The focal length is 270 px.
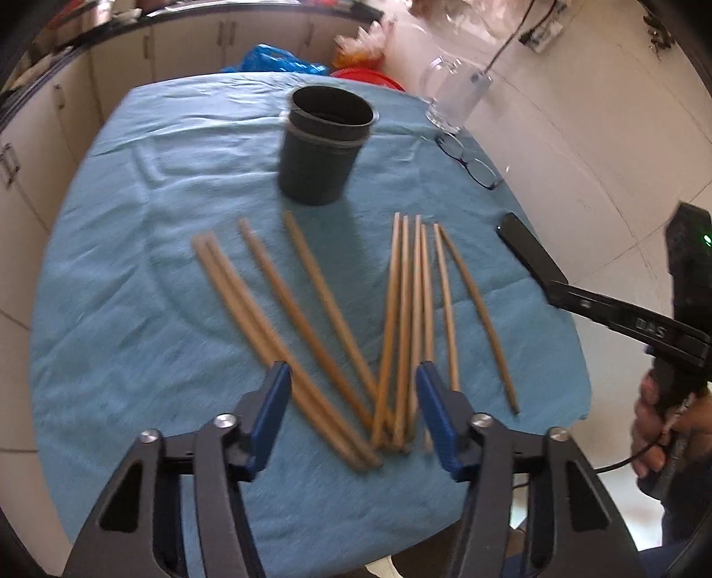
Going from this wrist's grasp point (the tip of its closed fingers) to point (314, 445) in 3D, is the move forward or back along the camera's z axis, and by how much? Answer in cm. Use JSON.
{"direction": "forward", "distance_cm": 5.3}

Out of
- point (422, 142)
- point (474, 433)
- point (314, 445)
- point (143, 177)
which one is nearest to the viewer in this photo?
point (474, 433)

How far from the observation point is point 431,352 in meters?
0.242

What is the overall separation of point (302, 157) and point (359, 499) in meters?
0.287

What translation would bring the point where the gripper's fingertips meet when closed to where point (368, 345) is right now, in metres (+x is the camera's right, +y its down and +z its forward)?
(0.013, 0.008, 0.101)

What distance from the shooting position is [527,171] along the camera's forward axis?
506 millimetres

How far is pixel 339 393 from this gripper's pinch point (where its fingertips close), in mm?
89

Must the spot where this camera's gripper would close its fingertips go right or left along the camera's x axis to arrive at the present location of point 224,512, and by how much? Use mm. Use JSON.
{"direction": "left", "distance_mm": 29}

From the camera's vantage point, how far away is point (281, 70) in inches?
21.93

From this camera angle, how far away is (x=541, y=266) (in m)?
0.360

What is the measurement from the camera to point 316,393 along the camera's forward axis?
0.198 m

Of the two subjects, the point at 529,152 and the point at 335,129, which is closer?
the point at 335,129

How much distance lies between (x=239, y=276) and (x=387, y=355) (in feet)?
0.467

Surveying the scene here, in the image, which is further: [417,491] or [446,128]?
[446,128]

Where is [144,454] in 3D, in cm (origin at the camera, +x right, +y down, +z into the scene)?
(-6.3, 4.7, 5.3)

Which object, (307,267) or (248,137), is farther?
(248,137)

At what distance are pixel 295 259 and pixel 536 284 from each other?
0.349 m

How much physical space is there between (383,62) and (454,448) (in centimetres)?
136.1

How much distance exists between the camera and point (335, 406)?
0.201m

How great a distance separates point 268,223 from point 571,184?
59.2cm

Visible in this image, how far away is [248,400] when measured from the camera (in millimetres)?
86

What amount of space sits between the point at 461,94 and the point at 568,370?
1.693ft

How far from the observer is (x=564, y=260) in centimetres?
46.8

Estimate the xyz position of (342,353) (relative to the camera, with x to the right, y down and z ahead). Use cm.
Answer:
(-0.9, 4.7, 22.2)

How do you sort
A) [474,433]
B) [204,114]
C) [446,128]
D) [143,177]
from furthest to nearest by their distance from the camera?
[446,128]
[204,114]
[143,177]
[474,433]

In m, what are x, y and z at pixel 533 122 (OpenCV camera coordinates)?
(0.422, -0.408, 0.441)

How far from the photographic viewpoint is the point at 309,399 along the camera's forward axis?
19.7 centimetres
